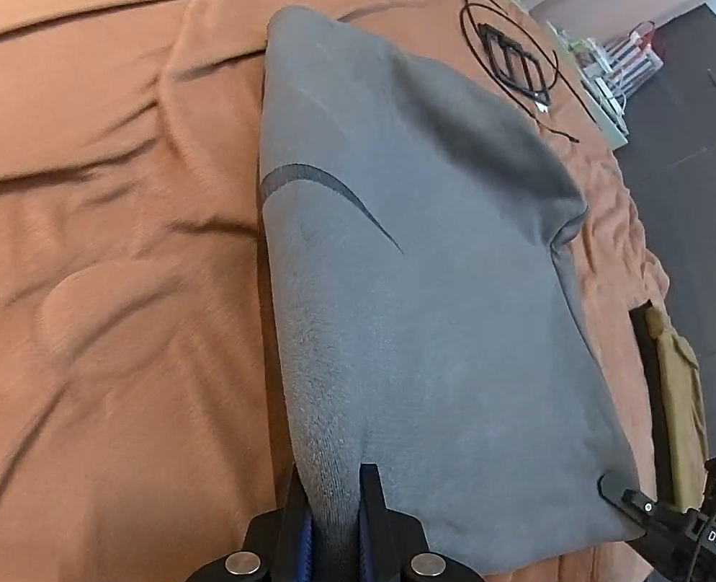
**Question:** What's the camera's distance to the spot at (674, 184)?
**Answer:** I'd estimate 132.9 cm.

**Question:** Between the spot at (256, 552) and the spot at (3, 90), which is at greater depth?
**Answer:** That would be the spot at (3, 90).

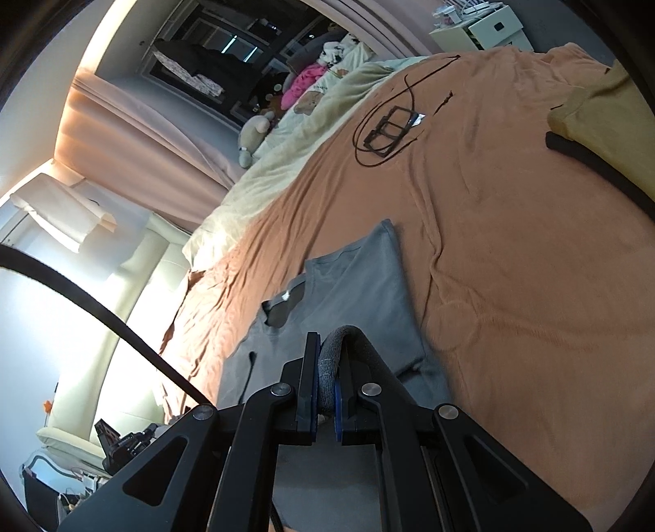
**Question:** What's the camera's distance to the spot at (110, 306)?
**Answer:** I'd estimate 111.6 cm.

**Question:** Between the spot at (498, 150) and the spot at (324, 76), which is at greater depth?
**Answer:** That would be the spot at (324, 76).

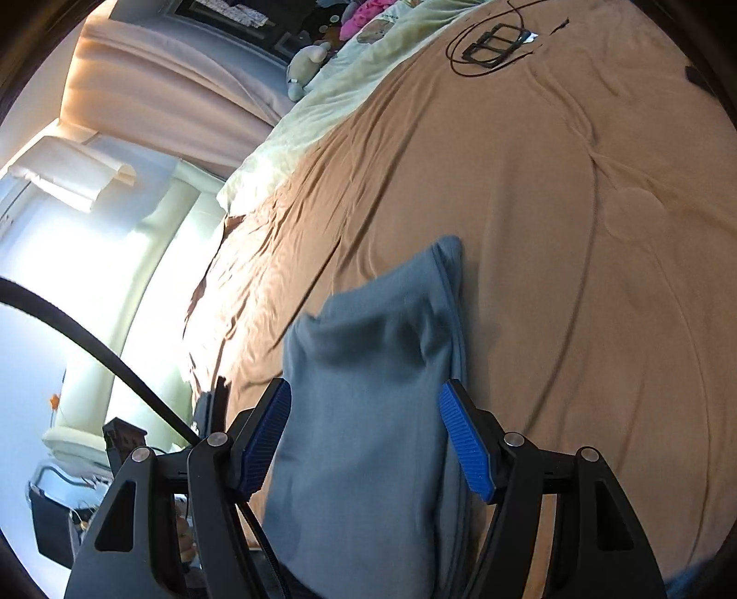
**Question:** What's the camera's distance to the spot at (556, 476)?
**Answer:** I'd estimate 6.2 cm.

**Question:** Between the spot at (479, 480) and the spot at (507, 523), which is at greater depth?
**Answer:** That would be the spot at (479, 480).

